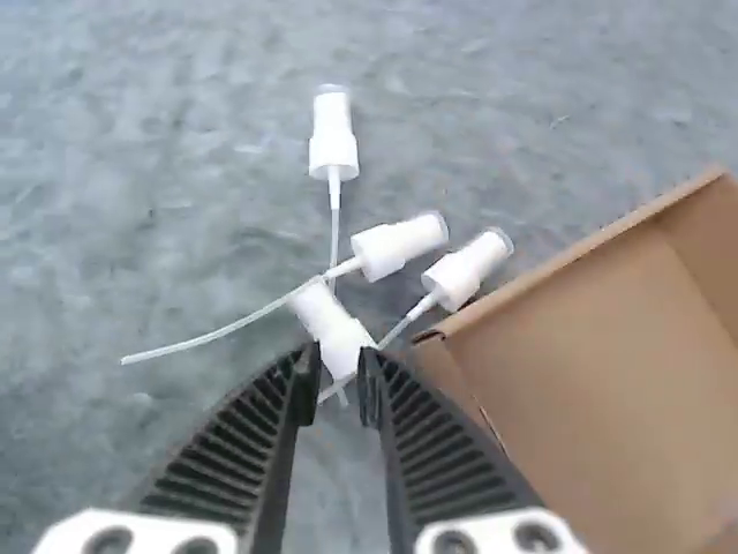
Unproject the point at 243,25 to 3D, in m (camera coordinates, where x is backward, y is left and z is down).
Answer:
(-0.290, 0.075, -0.140)

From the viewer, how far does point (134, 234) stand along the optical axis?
0.798 feet

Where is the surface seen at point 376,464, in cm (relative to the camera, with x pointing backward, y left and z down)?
(-23.1, 0.1, 8.3)

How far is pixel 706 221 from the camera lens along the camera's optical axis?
253mm

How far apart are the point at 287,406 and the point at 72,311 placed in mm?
166

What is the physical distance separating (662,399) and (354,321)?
0.16 m

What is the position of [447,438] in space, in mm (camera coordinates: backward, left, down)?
(-101, -13, 31)

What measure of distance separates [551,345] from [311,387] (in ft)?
0.57

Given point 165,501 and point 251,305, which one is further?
point 251,305

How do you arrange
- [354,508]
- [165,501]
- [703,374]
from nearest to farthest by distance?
[165,501]
[354,508]
[703,374]

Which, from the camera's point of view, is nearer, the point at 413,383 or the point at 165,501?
the point at 165,501

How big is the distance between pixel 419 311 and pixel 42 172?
0.19 m

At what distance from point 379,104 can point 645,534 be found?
253 millimetres

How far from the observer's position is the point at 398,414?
107mm

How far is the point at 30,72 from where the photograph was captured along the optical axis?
0.852ft

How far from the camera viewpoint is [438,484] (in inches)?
3.48

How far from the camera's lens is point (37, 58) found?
0.26 m

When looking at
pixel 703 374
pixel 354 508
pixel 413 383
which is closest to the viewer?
pixel 413 383

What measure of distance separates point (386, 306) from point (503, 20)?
0.20m

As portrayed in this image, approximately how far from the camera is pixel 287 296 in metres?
0.24

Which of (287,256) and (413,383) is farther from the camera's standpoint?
(287,256)

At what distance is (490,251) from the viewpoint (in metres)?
0.25

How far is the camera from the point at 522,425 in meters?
0.25
